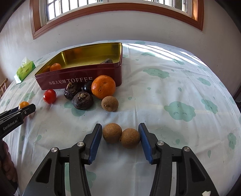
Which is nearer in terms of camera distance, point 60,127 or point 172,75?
point 60,127

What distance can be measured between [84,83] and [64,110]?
0.063 metres

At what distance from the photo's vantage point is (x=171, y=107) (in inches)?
5.74

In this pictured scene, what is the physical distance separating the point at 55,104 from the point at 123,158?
16.1 centimetres

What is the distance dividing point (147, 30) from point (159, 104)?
611 mm

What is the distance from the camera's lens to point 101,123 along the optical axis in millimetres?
132

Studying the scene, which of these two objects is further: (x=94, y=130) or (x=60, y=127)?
(x=60, y=127)

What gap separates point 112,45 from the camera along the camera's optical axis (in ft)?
0.896

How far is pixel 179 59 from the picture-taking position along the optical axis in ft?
0.988

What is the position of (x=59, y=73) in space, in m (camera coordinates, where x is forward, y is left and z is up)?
(0.157, 0.126, 0.062)

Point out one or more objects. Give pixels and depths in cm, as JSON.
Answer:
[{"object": "red tomato", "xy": [50, 96], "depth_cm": 14.7}, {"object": "dark round fruit", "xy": [87, 88], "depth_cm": 16.0}, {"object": "loose longan", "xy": [109, 103], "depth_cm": 13.1}, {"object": "orange mandarin", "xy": [103, 87], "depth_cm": 14.3}]

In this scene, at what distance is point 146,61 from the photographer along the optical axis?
0.262m

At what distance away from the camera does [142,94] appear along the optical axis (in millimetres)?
169

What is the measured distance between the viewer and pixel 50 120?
133 millimetres

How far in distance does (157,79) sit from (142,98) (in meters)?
0.077

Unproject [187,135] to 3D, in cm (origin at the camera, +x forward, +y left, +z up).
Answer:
(11.0, -10.6, -5.1)

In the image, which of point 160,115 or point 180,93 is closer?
point 160,115

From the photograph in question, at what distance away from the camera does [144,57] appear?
28.8 centimetres
